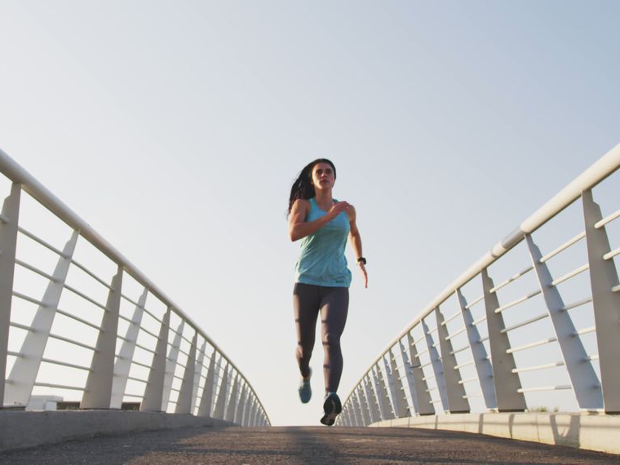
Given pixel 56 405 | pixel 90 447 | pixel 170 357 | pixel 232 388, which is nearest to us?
pixel 90 447

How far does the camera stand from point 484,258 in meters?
5.75

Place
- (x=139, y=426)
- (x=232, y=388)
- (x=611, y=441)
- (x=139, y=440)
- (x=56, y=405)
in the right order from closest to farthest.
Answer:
1. (x=611, y=441)
2. (x=139, y=440)
3. (x=139, y=426)
4. (x=232, y=388)
5. (x=56, y=405)

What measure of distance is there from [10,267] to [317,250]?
1.94 metres

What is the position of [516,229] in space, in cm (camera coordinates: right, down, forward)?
(135, -2, 489)

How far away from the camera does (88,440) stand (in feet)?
14.6

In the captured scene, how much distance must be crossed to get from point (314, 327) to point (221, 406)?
8.39 metres

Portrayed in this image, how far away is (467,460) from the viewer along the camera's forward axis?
3384 mm

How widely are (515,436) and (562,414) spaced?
2.93 feet

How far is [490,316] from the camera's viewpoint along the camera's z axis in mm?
5703

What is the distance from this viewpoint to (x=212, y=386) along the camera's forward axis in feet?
37.3

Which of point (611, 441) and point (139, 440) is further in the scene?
point (139, 440)

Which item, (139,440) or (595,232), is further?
(139,440)

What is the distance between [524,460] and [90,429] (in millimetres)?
2815

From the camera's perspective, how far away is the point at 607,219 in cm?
355

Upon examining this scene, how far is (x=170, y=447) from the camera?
4214 millimetres

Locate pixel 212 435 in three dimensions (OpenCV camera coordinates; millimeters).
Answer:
(-743, 1544, 5673)

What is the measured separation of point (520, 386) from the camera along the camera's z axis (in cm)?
552

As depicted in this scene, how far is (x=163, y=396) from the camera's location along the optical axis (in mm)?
7660

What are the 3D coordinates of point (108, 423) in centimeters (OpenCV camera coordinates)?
(-143, 136, 526)

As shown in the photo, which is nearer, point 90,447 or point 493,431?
point 90,447

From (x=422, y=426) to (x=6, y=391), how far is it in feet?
16.9

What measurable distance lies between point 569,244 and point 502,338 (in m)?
1.78
